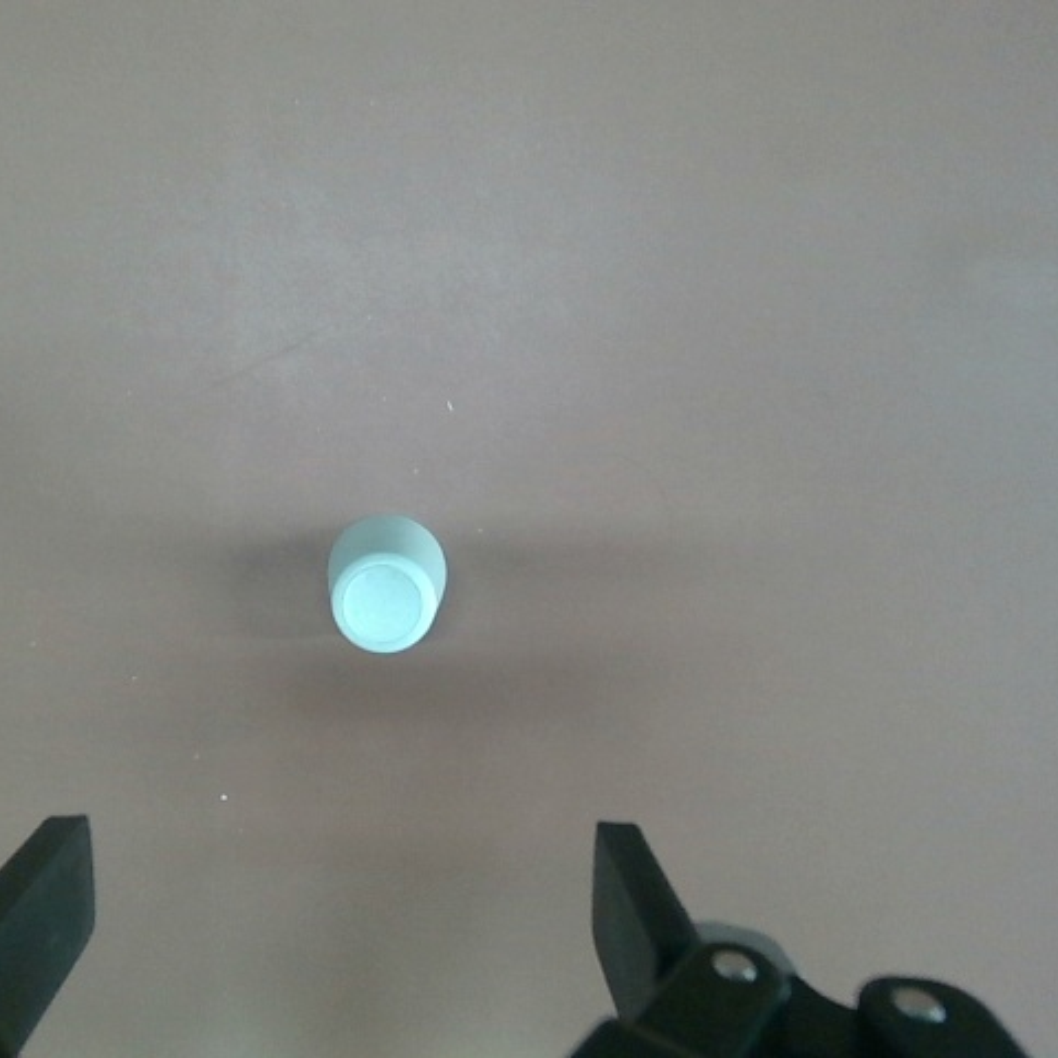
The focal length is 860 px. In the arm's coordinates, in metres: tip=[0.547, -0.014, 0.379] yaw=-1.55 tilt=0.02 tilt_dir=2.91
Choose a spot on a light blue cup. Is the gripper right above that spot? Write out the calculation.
Light blue cup: at (386, 560)
Where the gripper would land: (385, 570)
Error right in the picture ≈ 0.000 m
Error up in the picture ≈ 0.006 m
Picture right, in the arm's axes = (cos(yaw), sin(yaw)) = (cos(-1.55), sin(-1.55)) = (0.021, -1.000)
Picture up, in the arm's axes = (-sin(yaw), cos(yaw)) = (1.000, 0.021)
Move = error right × picture right + error up × picture up = 0.000 × (0.021, -1.000) + 0.006 × (1.000, 0.021) = (0.006, 0.000) m
Goal = tip + move = (0.547, -0.014) + (0.006, 0.000) = (0.553, -0.014) m
Length of the move = √(0.006² + 0.000²) = 0.006 m
Lined up (within 0.02 m)? 0.006 < 0.02, so yes
